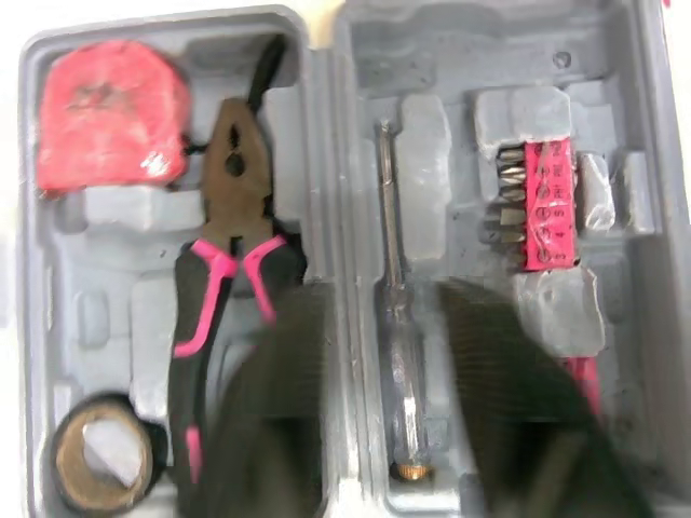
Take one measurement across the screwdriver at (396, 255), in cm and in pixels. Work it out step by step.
Real size ≈ 13.4 cm
Opposite edges: (386, 121), (413, 479)
Size in the image = √((413 - 386)² + (479 - 121)²) = 359 px
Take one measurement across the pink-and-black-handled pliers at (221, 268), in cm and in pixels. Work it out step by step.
Real size ≈ 4.3 cm
Opposite edges: (178, 257), (287, 287)
Size in the image = √((287 - 178)² + (287 - 257)²) = 113 px
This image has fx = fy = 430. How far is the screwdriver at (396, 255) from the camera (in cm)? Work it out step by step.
Depth = focal length · real size / size in the image = 430 · 13.4 / 359 = 16.1 cm
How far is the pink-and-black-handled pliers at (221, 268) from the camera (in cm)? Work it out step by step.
Depth = focal length · real size / size in the image = 430 · 4.3 / 113 = 16.4 cm
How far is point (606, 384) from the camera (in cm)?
15.6
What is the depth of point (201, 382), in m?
0.156
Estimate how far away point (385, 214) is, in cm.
16.0
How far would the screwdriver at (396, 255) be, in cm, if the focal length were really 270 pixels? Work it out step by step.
Depth = focal length · real size / size in the image = 270 · 13.4 / 359 = 10.1 cm
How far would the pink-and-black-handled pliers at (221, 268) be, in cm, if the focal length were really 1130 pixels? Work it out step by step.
Depth = focal length · real size / size in the image = 1130 · 4.3 / 113 = 43.0 cm
